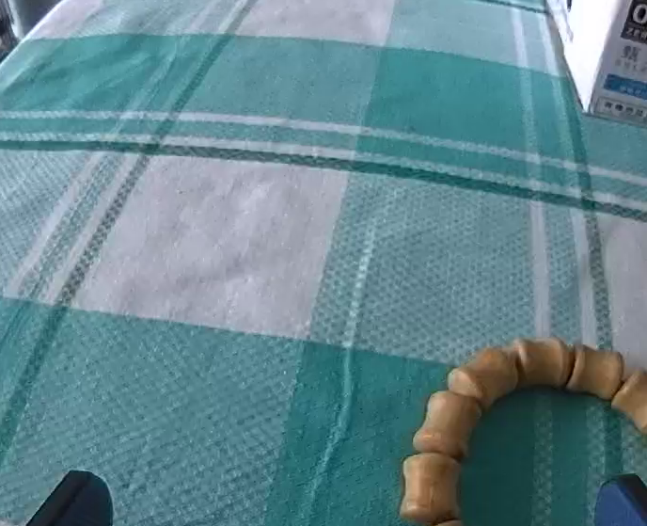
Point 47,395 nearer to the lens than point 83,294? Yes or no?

Yes.

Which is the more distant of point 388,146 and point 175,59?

point 175,59

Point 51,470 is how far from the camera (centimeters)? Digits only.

13.9

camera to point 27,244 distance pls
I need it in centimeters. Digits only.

19.1

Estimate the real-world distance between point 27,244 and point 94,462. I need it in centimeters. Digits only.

9.1

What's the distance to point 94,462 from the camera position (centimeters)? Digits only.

14.1

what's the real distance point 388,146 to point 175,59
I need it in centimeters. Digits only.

12.1

